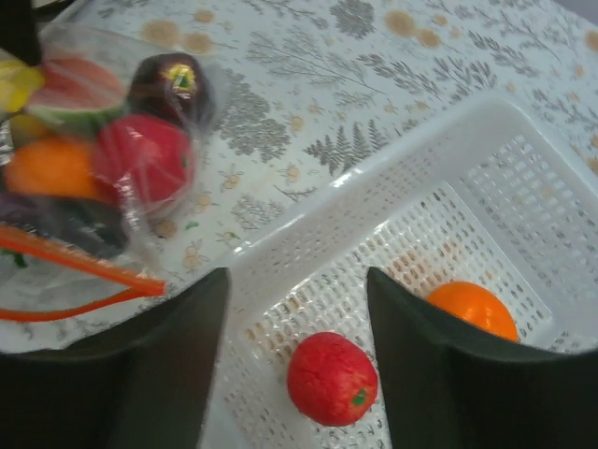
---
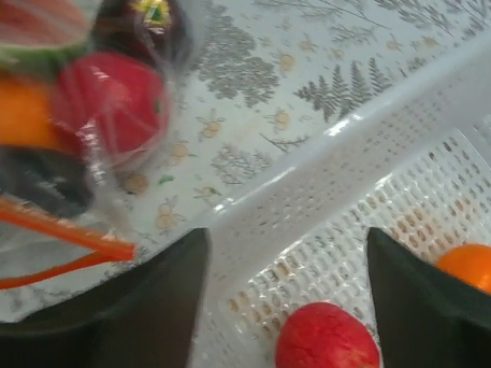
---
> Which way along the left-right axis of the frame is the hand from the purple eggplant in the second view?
right
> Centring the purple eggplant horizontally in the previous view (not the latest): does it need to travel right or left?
right
